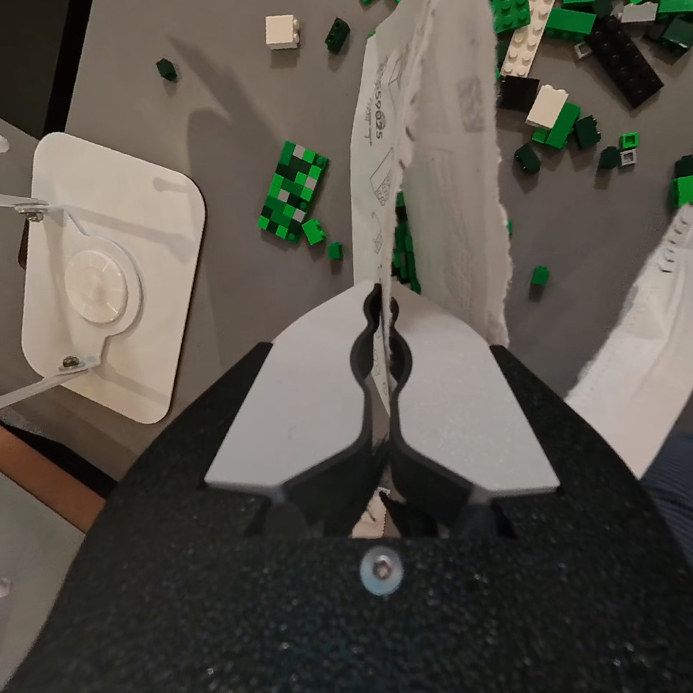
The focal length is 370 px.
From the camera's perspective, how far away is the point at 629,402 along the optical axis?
0.13 m

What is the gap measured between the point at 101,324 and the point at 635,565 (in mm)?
392

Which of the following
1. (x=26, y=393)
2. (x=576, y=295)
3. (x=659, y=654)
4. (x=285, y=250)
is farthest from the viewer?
(x=26, y=393)

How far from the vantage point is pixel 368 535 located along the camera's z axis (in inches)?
12.70

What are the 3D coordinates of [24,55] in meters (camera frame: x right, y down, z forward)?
(-0.260, -0.238, 0.304)

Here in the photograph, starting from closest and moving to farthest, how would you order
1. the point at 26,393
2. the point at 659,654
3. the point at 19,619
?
the point at 659,654, the point at 26,393, the point at 19,619

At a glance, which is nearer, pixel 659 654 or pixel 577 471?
pixel 659 654

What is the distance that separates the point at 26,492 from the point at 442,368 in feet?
1.42

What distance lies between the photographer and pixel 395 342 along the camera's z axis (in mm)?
101

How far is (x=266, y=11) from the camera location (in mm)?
237

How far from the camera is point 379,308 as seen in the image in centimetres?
11.8

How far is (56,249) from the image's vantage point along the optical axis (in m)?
0.34

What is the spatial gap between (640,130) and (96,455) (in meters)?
0.52

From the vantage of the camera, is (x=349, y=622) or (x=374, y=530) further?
(x=374, y=530)

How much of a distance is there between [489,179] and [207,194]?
258 millimetres

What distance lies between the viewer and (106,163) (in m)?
0.30

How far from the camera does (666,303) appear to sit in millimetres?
134

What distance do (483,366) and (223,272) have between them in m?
0.26

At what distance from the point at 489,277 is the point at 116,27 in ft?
1.15

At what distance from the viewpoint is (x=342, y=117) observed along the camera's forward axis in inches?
9.50

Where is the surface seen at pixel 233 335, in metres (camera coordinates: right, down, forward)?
(-0.092, -0.012, 0.317)

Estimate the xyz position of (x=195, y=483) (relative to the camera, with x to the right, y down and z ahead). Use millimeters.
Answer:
(-25, 23, 69)
